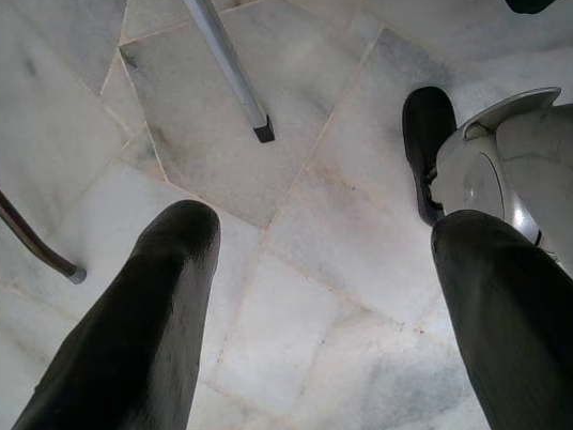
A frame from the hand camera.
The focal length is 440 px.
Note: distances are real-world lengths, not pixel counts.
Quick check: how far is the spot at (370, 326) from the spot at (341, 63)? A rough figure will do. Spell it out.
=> fifteen inches
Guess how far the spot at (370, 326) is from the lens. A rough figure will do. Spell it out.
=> twenty-six inches
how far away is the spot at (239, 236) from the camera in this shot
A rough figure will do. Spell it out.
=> twenty-six inches
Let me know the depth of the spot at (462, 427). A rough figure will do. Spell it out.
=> twenty-six inches
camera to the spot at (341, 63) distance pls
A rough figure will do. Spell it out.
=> twenty-three inches
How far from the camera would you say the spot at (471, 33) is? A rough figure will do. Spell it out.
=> twenty-two inches
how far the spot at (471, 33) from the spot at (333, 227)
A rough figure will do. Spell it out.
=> twelve inches
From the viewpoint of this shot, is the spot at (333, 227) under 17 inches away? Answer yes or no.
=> no
